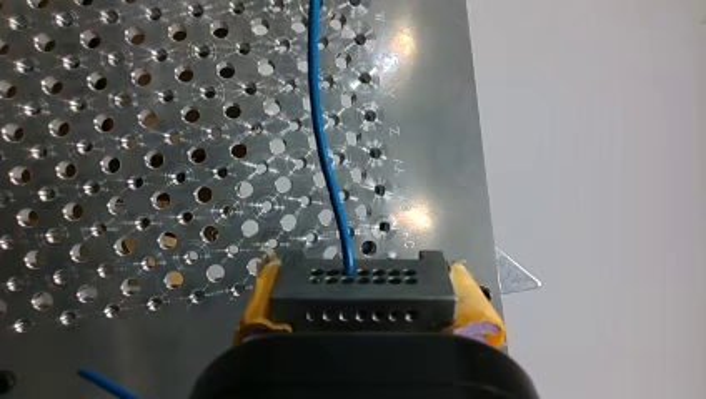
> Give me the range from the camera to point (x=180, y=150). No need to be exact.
25 cm
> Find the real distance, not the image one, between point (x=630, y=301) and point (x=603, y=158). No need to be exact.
9 cm
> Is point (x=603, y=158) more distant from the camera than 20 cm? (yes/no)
Yes
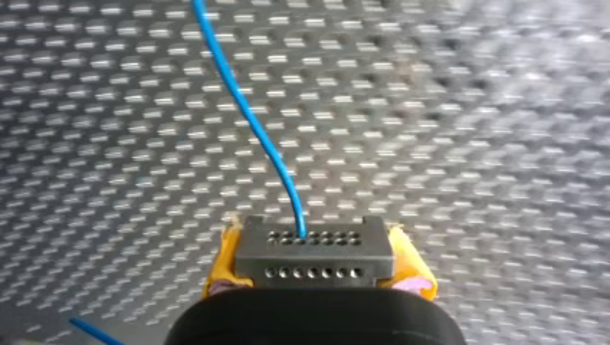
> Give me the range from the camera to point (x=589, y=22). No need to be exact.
21 cm
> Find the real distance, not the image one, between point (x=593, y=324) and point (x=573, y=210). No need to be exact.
9 cm
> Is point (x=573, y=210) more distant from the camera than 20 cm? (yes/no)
Yes
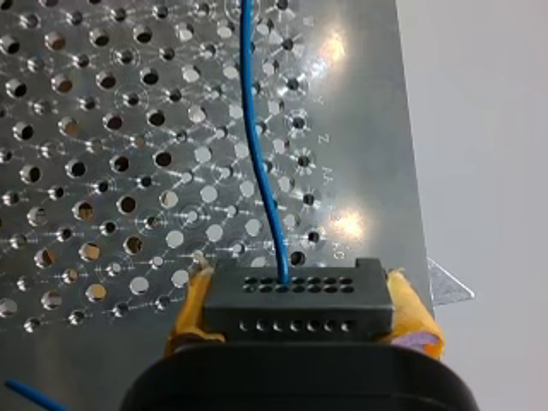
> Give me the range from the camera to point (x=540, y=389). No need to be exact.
31 cm
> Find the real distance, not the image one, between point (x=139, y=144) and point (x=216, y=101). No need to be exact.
4 cm
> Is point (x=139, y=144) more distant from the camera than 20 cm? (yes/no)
Yes
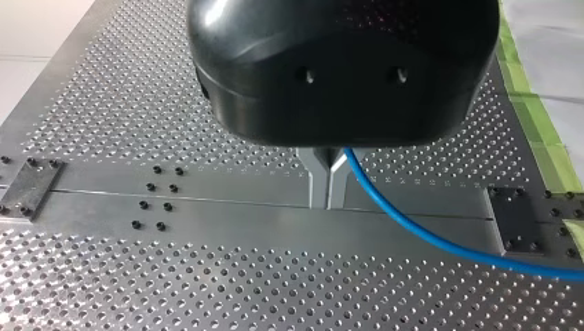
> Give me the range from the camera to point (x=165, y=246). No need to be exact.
50 cm
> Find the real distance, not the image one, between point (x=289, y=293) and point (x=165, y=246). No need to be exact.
16 cm
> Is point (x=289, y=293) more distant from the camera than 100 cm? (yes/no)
No
